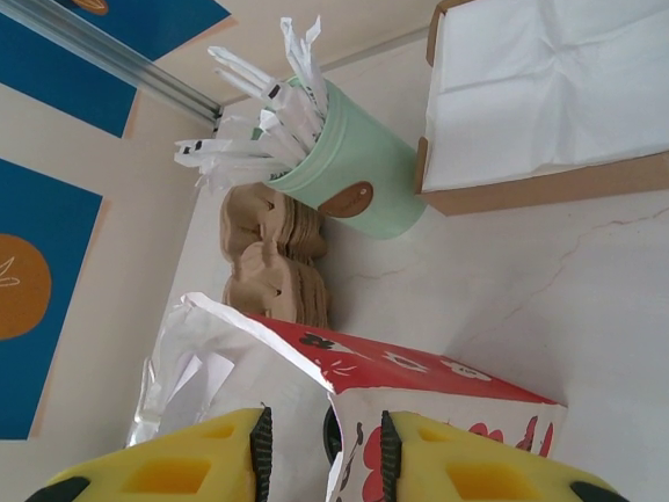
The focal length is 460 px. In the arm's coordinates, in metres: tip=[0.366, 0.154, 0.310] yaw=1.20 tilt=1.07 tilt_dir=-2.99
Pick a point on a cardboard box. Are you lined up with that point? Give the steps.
Cardboard box: at (668, 169)
Going straight down, the gripper lands at: (627, 449)
Offset right in the image ≈ 0.065 m
Offset up in the image ≈ 0.171 m
Image right, in the arm's axes = (cos(yaw), sin(yaw)) = (cos(1.20), sin(1.20)) = (0.362, 0.932)
Image up, in the arm's axes = (-sin(yaw), cos(yaw)) = (-0.932, 0.362)
Move = offset right × image right + offset up × image up = 0.065 × (0.362, 0.932) + 0.171 × (-0.932, 0.362) = (-0.136, 0.122) m
Target = tip + move = (0.366, 0.154) + (-0.136, 0.122) = (0.230, 0.276) m
Distance to move = √((-0.136)² + 0.122²) = 0.183 m
Lined up (within 0.02 m)? 0.183 ≥ 0.02, so no
